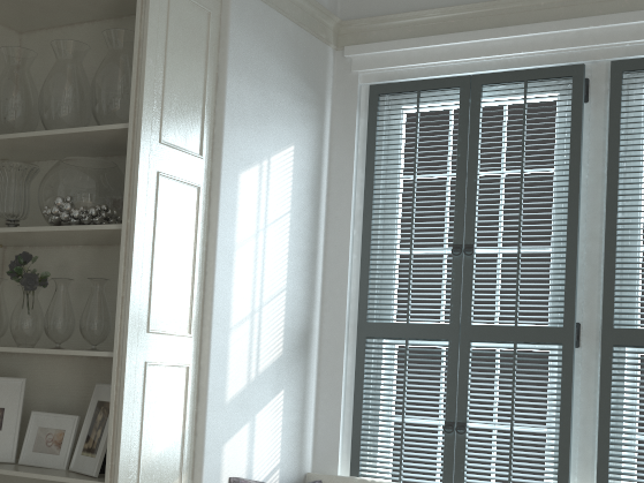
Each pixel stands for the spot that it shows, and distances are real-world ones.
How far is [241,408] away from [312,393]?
54 centimetres

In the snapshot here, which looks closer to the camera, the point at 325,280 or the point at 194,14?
the point at 194,14

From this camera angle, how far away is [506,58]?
13.0 feet

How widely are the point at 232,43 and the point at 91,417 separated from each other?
1.38 metres

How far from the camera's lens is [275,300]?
151 inches

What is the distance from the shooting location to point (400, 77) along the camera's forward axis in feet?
13.7

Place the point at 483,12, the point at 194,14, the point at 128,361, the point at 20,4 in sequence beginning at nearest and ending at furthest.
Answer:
the point at 128,361 → the point at 194,14 → the point at 20,4 → the point at 483,12

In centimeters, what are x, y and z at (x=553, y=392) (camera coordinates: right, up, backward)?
(85, -56, -376)

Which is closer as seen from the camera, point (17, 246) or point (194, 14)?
point (194, 14)

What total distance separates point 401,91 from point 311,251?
0.73 m

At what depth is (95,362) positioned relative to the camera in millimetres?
3648

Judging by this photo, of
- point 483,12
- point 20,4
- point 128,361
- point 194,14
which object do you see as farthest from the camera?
point 483,12

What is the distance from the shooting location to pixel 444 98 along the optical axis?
4105mm

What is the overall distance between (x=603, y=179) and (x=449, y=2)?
0.95 metres

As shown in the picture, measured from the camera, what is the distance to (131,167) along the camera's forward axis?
3.21m

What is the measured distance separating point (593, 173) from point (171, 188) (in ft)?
5.07

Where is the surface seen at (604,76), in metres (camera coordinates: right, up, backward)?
(1.03, 0.60, -3.80)

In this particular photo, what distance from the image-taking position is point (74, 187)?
3.39 m

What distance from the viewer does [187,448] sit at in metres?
3.38

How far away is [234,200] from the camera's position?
360 cm

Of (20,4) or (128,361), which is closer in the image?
(128,361)

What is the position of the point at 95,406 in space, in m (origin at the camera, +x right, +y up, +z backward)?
(-0.77, -0.56, -3.43)

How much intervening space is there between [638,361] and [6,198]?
7.64 feet
